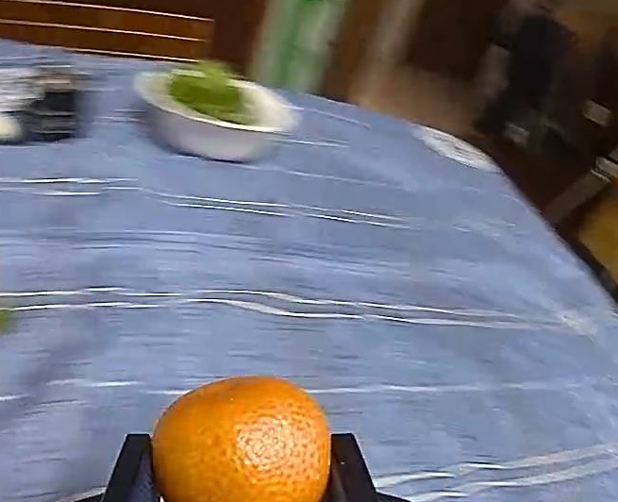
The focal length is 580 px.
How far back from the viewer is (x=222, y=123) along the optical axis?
0.521m

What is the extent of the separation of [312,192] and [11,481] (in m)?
0.407

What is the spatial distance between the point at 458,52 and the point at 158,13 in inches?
165.08

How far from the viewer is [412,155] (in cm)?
74.1

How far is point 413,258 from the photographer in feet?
1.724

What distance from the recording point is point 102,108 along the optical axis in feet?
1.903

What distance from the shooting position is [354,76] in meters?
1.462

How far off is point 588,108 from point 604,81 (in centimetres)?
22.7

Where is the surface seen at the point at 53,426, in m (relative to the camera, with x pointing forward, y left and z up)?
(0.256, 0.125, -0.085)

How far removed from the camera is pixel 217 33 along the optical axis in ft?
4.093

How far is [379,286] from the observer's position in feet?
1.533

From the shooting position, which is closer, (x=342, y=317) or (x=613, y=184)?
(x=342, y=317)

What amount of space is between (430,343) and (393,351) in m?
0.039

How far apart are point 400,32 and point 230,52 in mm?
3824

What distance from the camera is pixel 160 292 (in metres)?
0.368

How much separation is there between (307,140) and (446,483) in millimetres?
451

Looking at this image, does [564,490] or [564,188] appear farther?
[564,188]

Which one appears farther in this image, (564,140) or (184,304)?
(564,140)

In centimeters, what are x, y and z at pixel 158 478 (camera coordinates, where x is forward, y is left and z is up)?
(9.8, 2.7, -4.2)

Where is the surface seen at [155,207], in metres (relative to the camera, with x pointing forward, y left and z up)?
(0.454, 0.123, 0.036)

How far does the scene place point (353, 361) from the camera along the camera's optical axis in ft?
1.247

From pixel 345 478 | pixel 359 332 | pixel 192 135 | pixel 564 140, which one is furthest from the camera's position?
pixel 564 140

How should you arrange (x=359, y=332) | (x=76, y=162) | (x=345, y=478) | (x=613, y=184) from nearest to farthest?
1. (x=345, y=478)
2. (x=359, y=332)
3. (x=76, y=162)
4. (x=613, y=184)
